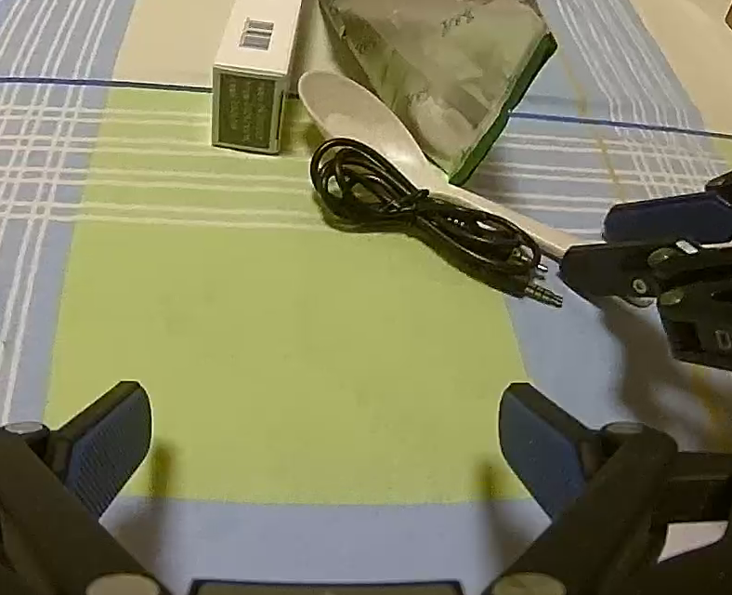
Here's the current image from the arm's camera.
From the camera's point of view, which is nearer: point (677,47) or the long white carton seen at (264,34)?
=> long white carton seen at (264,34)
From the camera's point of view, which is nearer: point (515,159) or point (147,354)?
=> point (147,354)
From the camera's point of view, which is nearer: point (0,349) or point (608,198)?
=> point (0,349)
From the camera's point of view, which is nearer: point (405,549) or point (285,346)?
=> point (405,549)
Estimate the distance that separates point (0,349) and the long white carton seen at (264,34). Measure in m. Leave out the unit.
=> 0.142
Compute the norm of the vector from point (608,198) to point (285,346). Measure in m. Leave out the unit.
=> 0.154
